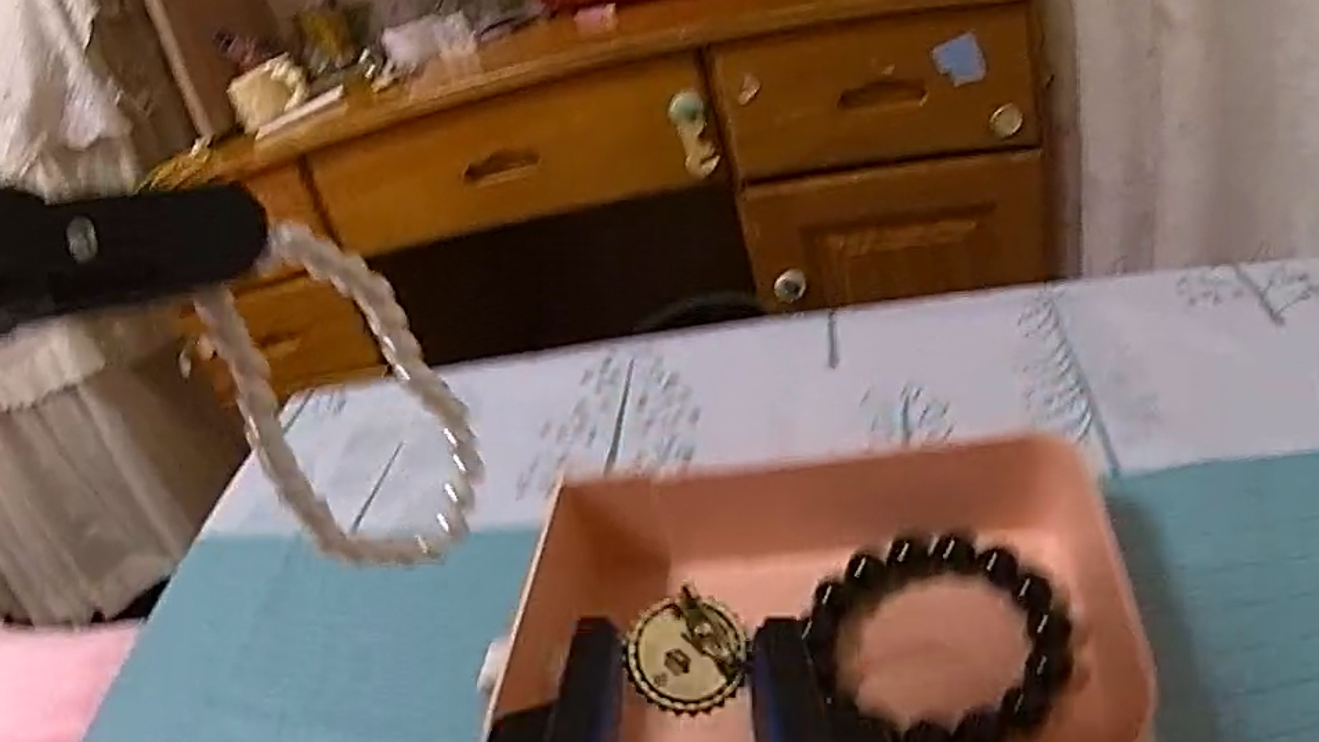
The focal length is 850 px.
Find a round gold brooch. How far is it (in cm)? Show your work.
Position in the image: (680, 657)
Endpoints: (640, 616), (735, 695)
Size in pixels = √((735 − 640)² + (695 − 616)²) = 124 px
Actual size ≈ 1.9 cm
Depth = focal length × actual size / size in pixels = 850 × 1.9 / 124 = 13.0 cm
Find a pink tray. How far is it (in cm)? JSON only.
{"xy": [956, 474], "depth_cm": 27.0}
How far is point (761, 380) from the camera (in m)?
0.397
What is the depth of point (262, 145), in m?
0.929
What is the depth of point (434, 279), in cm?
113.6
